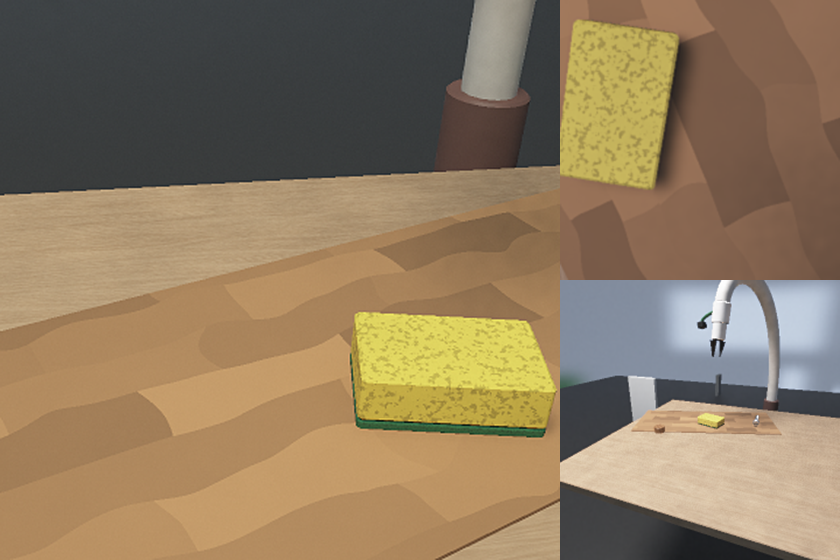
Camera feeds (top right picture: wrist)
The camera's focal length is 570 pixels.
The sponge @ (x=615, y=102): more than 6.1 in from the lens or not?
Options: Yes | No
Yes
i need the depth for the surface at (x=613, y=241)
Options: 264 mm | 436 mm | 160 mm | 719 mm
436 mm
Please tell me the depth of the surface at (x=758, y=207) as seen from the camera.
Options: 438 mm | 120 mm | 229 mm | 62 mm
438 mm
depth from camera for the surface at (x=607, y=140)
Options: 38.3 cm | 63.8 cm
38.3 cm
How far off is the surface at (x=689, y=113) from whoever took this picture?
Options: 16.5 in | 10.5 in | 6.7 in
16.5 in
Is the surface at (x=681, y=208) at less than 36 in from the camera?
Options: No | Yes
Yes
